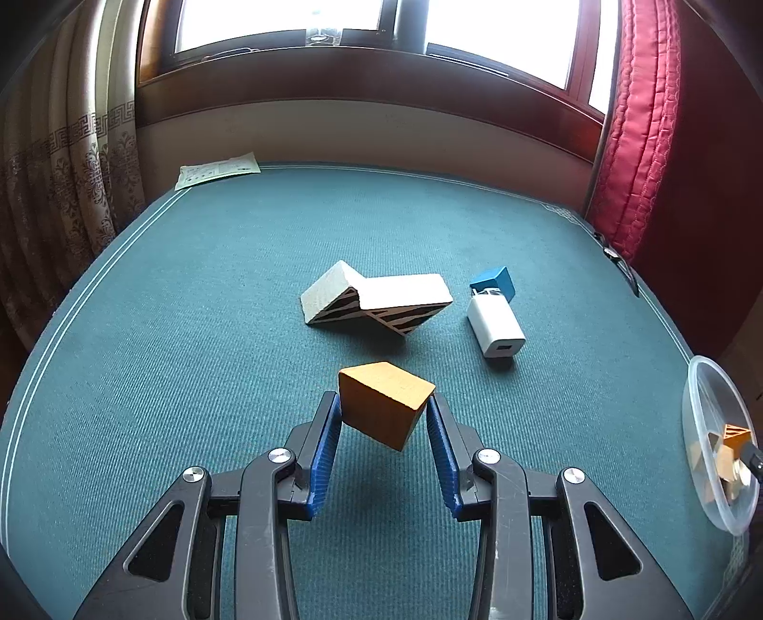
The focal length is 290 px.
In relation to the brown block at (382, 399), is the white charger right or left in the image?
Right
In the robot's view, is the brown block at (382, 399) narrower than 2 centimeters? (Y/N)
N
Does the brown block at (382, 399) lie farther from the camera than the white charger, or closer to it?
Closer
